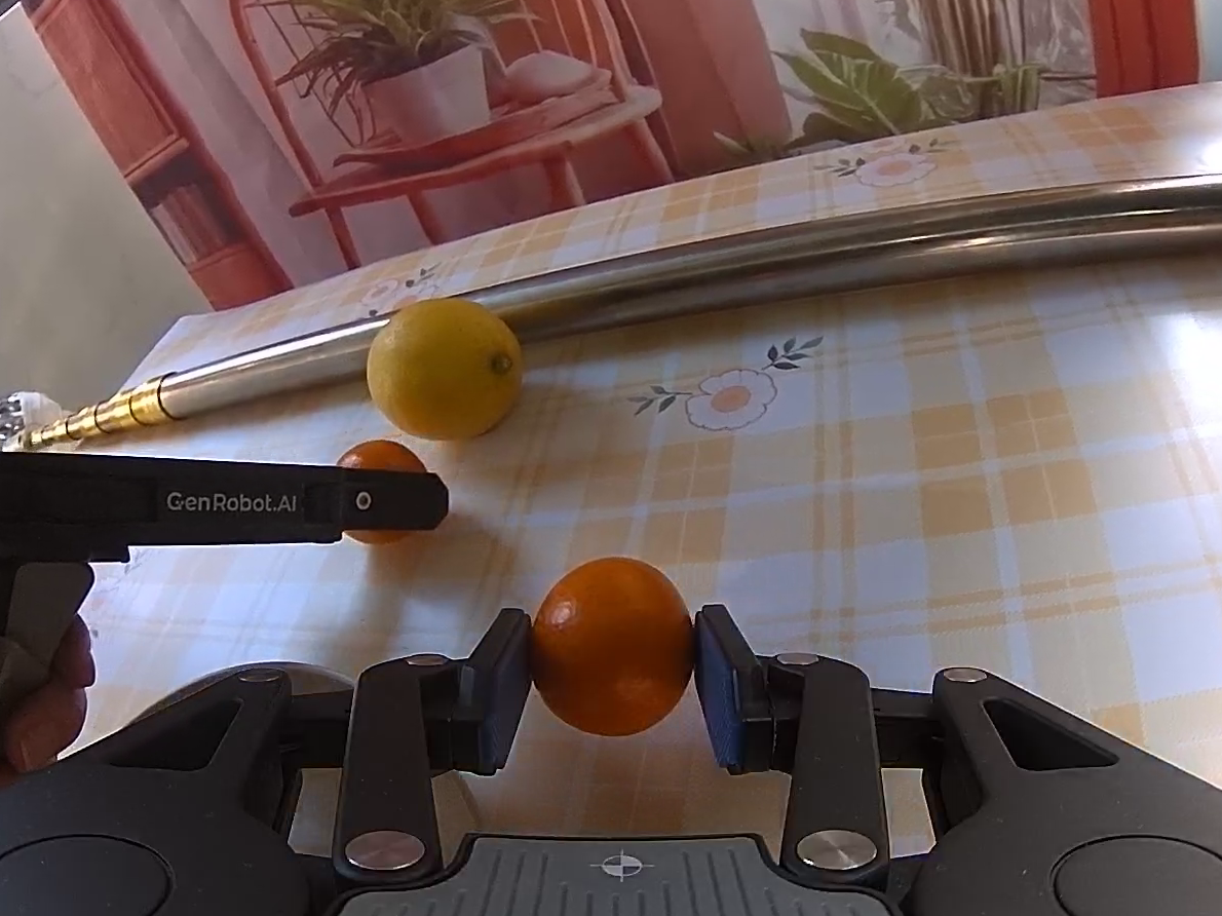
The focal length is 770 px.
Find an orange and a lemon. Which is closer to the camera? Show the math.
Orange: pixel (610, 628), depth ≈ 12.6 cm
Lemon: pixel (445, 365), depth ≈ 26.4 cm
Depths: 12.6 < 26.4
Answer: orange
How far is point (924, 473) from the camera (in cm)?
20.5
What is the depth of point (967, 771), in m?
0.069
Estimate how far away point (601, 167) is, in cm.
71.6
